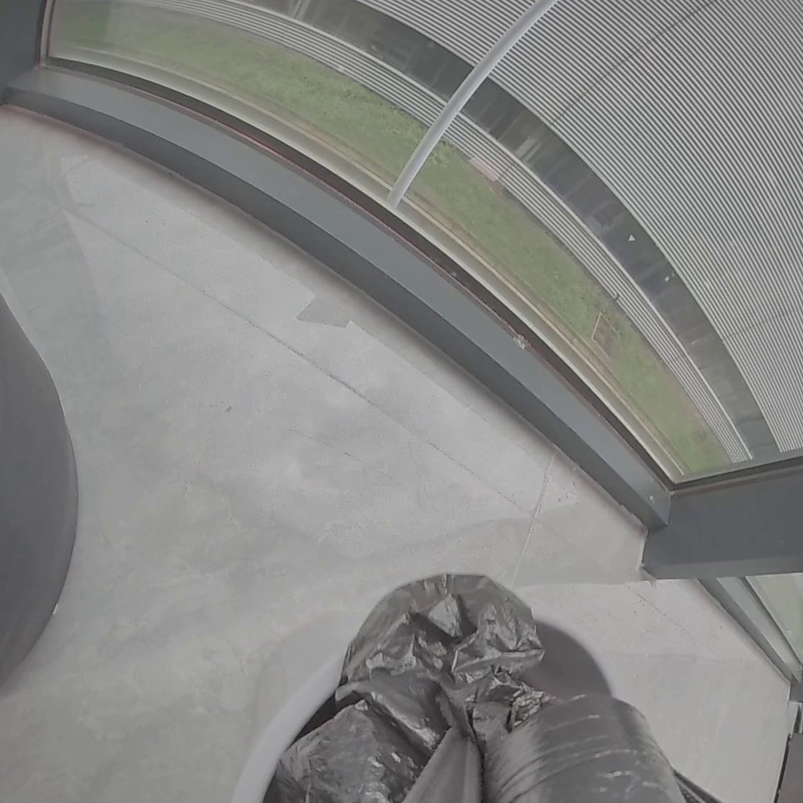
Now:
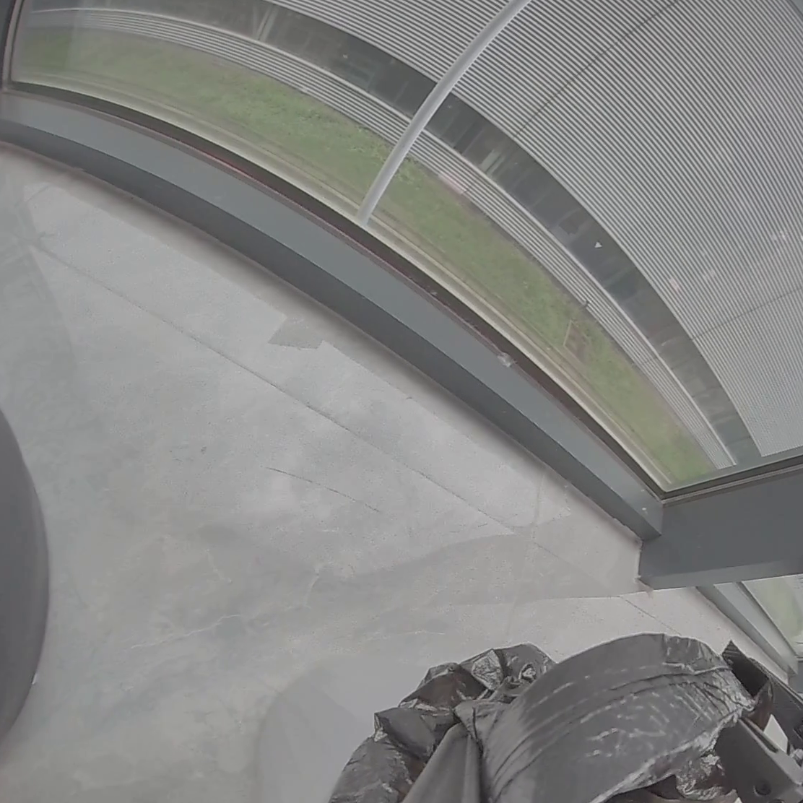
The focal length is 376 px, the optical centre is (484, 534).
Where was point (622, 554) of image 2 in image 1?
[626, 541]
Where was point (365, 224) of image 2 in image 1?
[393, 206]
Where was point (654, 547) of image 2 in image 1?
[660, 537]
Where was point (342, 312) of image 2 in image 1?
[366, 289]
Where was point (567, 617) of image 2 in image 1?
[566, 595]
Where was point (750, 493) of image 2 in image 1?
[757, 489]
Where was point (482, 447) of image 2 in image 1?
[494, 425]
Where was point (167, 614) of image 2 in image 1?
[184, 556]
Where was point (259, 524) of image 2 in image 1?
[276, 480]
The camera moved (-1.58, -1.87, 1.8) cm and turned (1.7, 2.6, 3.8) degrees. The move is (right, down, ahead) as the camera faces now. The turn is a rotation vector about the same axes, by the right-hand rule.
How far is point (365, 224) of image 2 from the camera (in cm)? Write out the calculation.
In image 1: (393, 206)
Lens distortion: too large to triangulate
Estimated depth ≈ 34.1 cm
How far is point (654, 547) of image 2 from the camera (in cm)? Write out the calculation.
In image 1: (660, 537)
Lens distortion: too large to triangulate
Estimated depth ≈ 63.0 cm
